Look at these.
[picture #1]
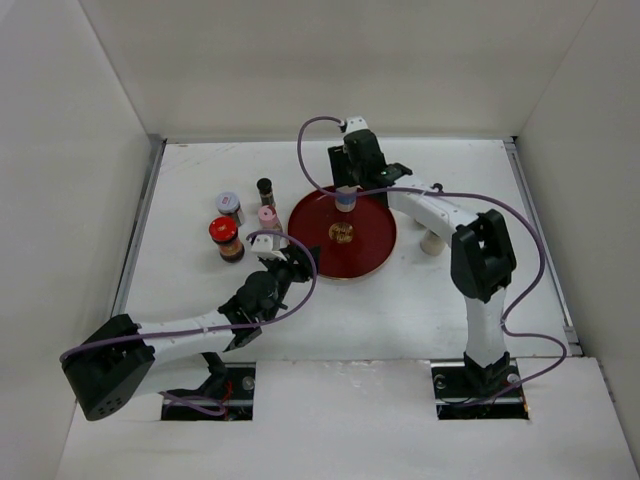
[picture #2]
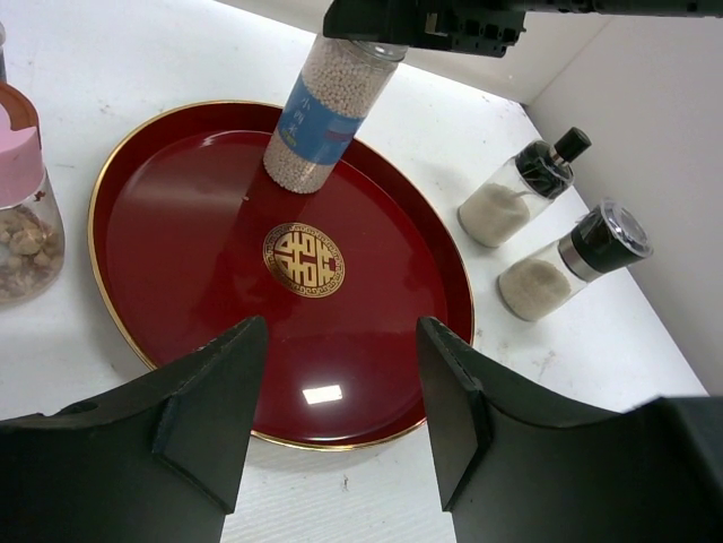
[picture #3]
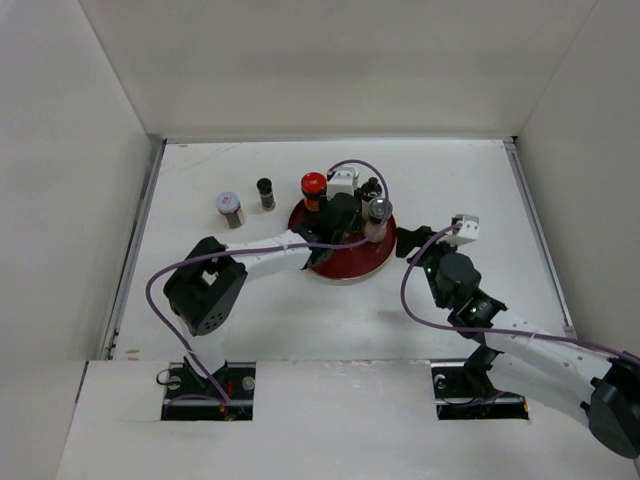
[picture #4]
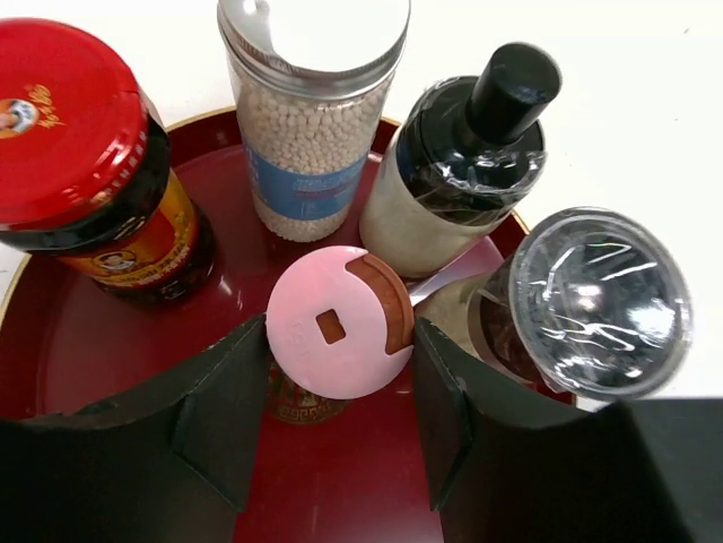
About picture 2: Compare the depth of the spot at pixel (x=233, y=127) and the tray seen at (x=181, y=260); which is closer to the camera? The tray seen at (x=181, y=260)
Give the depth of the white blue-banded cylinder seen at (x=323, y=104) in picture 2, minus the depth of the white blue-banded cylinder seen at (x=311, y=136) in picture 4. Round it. 16 centimetres
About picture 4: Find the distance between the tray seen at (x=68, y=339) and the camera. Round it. Approximately 23 centimetres
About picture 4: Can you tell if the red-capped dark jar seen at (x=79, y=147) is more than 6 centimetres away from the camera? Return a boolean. True
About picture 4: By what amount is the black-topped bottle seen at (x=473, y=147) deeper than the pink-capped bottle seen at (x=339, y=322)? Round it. Approximately 3 centimetres
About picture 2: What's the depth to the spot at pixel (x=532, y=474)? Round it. Approximately 6 centimetres
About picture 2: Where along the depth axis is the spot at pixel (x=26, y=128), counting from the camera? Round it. Approximately 18 centimetres
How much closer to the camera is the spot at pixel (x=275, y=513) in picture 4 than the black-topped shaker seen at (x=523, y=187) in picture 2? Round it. 20 centimetres
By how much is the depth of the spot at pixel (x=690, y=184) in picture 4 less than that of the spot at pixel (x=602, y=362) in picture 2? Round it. 17 centimetres
